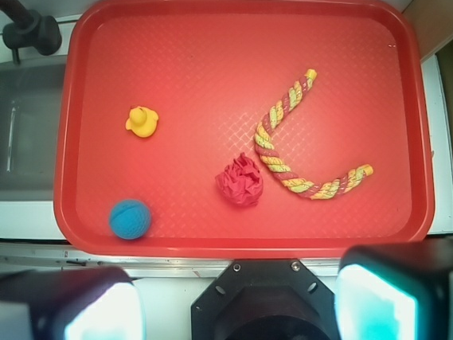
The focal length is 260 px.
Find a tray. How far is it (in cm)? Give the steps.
Location: (238, 16)
Edges: (60, 126), (427, 126)
Size in the image = 427 - 60 = 367 px
Physical size ≈ 41.2 cm
Distance = focal length · physical size / size in the image = 260 · 41.2 / 367 = 29.2 cm
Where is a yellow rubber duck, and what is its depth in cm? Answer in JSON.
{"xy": [141, 121], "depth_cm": 27.3}
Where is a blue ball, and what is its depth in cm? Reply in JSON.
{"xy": [130, 219], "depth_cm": 24.7}
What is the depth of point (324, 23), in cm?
30.4
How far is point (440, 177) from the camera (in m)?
0.301
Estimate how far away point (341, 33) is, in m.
0.304
